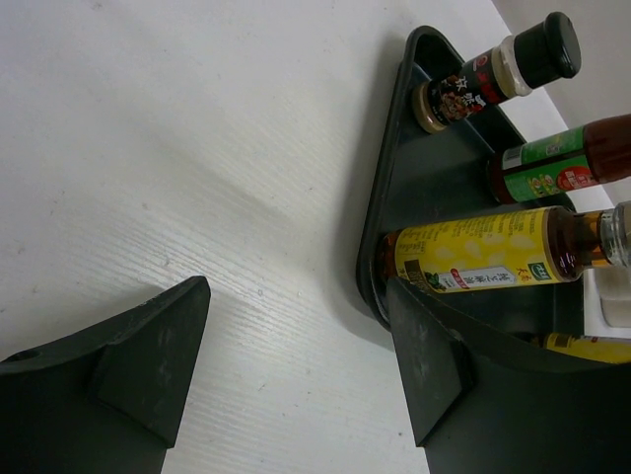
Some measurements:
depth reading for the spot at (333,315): 0.221 m.
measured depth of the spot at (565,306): 0.429 m.
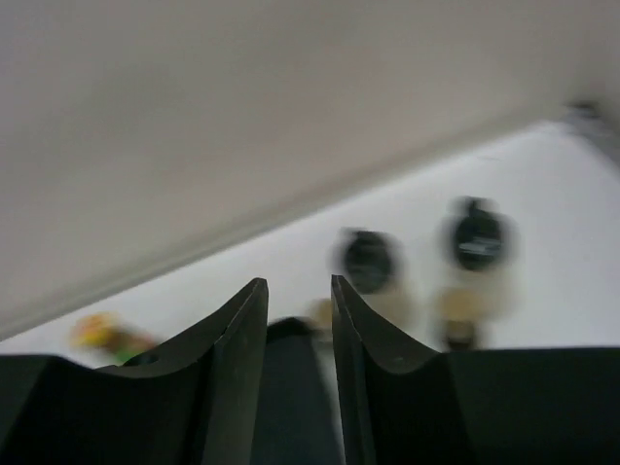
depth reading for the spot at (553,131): 0.524 m.
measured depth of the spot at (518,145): 0.530 m.
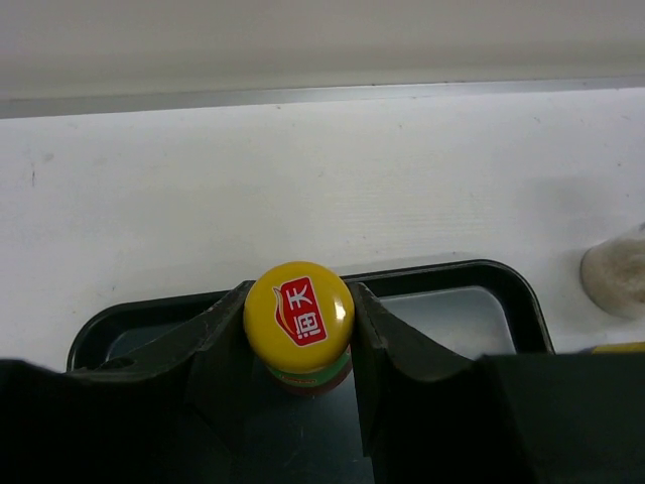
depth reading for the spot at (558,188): 0.353 m.
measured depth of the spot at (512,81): 0.397 m.
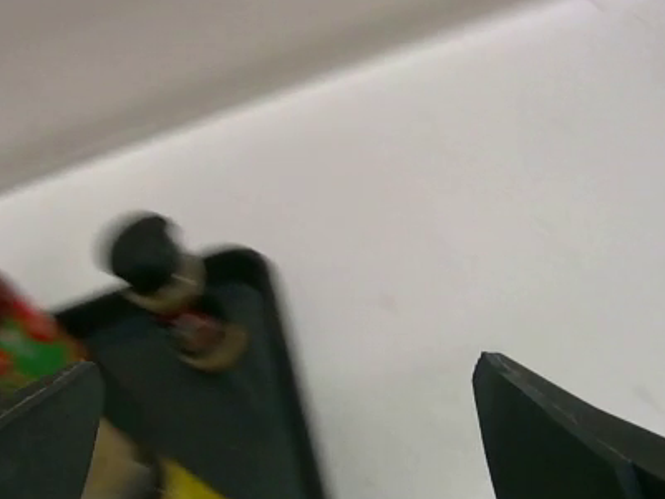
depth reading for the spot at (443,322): 0.378 m.
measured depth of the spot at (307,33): 0.557 m.
